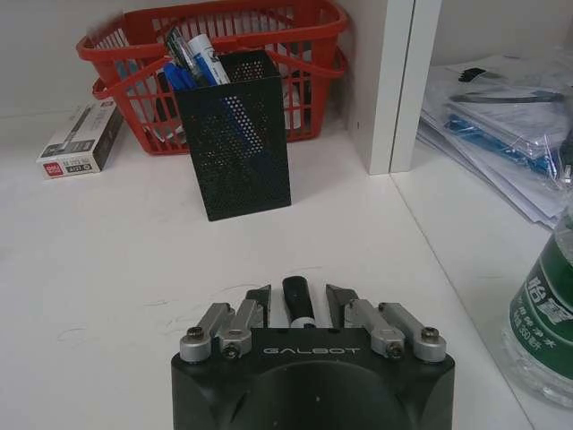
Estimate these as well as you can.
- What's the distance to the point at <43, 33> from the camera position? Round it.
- ~44cm
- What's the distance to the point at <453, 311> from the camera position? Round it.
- ~21cm
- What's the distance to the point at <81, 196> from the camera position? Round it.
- ~34cm
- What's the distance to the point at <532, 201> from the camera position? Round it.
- ~27cm
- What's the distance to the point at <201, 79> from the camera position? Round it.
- ~26cm
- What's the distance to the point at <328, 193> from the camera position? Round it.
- ~31cm
